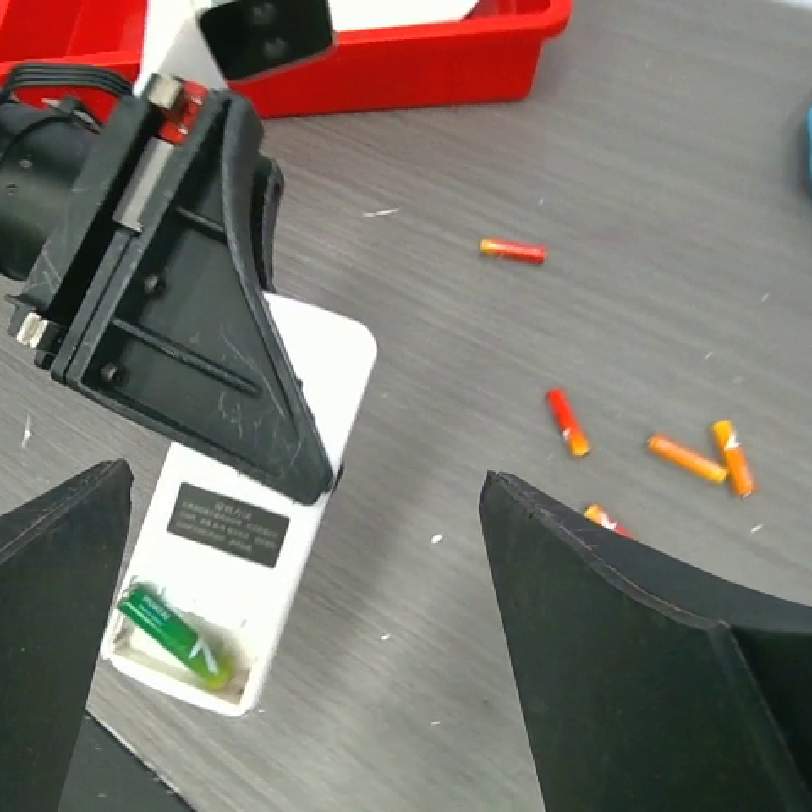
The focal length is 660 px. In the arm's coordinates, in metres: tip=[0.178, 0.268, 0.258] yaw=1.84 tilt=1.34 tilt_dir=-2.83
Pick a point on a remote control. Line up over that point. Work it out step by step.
Remote control: at (310, 538)
Going straight down, the gripper lands at: (382, 630)
Gap right in the picture ≈ -0.009 m
Gap up in the picture ≈ 0.004 m
Picture right, in the arm's axes = (cos(yaw), sin(yaw)) = (cos(1.84), sin(1.84)) = (-0.266, 0.964)
Picture up, in the arm's axes = (-sin(yaw), cos(yaw)) = (-0.964, -0.266)
Move = gap right · picture right + gap up · picture up = -0.009 · (-0.266, 0.964) + 0.004 · (-0.964, -0.266) = (-0.001, -0.010) m
New position = tip + move = (0.178, 0.268) + (-0.001, -0.010) = (0.177, 0.258) m
Length of the move = √((-0.001)² + (-0.010)²) = 0.010 m
Lined up already (within 0.02 m)? 0.010 < 0.02, so yes
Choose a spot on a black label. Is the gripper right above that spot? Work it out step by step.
Black label: at (230, 520)
Going straight down, the gripper lands at: (382, 630)
Gap right in the picture ≈ -0.034 m
Gap up in the picture ≈ 0.009 m
Picture right, in the arm's axes = (cos(yaw), sin(yaw)) = (cos(1.84), sin(1.84)) = (-0.266, 0.964)
Picture up, in the arm's axes = (-sin(yaw), cos(yaw)) = (-0.964, -0.266)
Move = gap right · picture right + gap up · picture up = -0.034 · (-0.266, 0.964) + 0.009 · (-0.964, -0.266) = (0.000, -0.035) m
New position = tip + move = (0.178, 0.268) + (0.000, -0.035) = (0.178, 0.233) m
Length of the move = √(0.000² + (-0.035)²) = 0.035 m
Lined up (within 0.02 m)? 0.035 ≥ 0.02, so no
